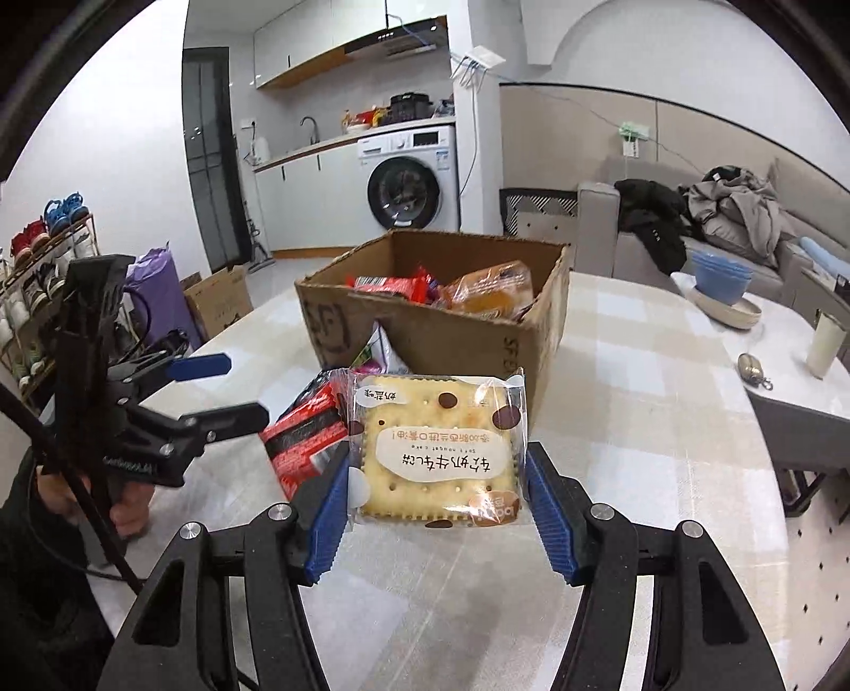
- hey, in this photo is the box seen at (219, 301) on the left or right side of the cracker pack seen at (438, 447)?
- left
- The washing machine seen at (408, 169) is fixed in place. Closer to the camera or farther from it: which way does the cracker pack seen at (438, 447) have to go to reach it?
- farther
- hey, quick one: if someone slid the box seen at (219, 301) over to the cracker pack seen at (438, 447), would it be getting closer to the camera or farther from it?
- closer
